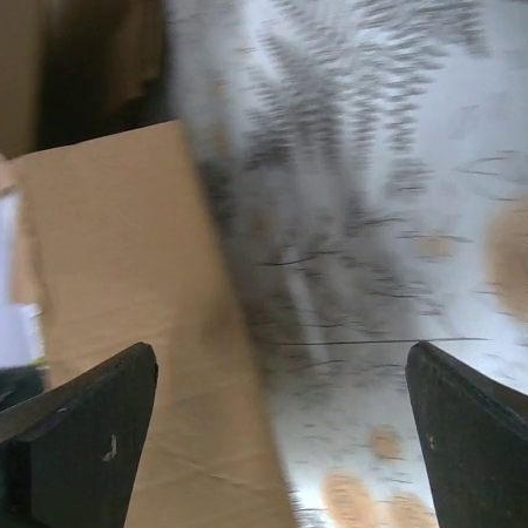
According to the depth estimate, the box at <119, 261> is 0.168 m from the camera.
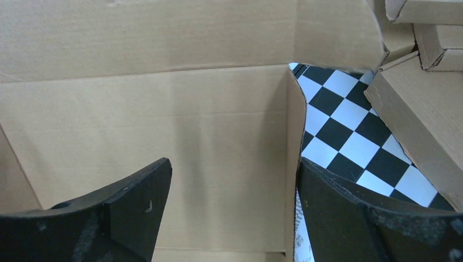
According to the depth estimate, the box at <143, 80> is 0.172 m from the camera.
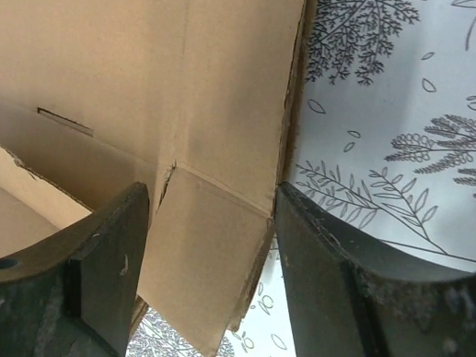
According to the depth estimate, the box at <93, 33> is 0.206 m from the camera.
